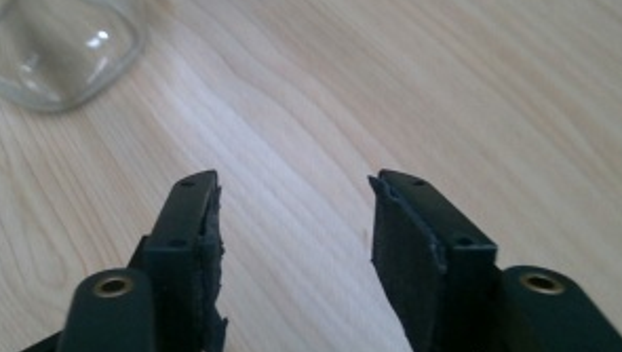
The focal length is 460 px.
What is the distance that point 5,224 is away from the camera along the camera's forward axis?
15.8cm

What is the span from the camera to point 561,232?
0.212 m

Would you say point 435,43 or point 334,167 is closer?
point 334,167

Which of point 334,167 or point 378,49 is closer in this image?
point 334,167

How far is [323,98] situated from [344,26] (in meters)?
0.053

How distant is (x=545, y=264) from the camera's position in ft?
0.664

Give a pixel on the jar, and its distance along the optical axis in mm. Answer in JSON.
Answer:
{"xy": [49, 38], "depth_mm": 199}

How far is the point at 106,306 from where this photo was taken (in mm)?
61

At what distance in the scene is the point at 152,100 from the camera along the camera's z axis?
0.199 metres

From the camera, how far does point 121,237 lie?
6.55 inches

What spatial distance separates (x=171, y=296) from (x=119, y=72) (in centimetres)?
15.9

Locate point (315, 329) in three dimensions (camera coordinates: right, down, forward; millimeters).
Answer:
(1, 56, 167)

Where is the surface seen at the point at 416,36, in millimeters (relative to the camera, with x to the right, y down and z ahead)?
(57, -76, 257)

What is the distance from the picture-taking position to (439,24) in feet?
0.875

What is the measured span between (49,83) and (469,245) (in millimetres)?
187

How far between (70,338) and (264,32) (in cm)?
20.3

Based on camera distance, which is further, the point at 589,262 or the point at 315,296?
the point at 589,262

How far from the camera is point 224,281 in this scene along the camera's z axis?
0.168 meters
